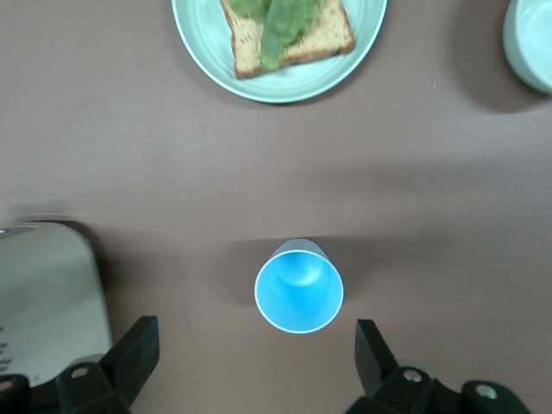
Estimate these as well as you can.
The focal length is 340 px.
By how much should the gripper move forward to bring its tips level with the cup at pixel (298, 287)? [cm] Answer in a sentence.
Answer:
I'd say 20.5 cm.
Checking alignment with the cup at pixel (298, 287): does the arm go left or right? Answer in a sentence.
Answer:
It's right for the cup at pixel (298, 287).
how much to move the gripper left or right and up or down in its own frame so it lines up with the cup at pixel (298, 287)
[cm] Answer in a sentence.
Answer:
It's 3.2 cm to the right and 4.1 cm down.
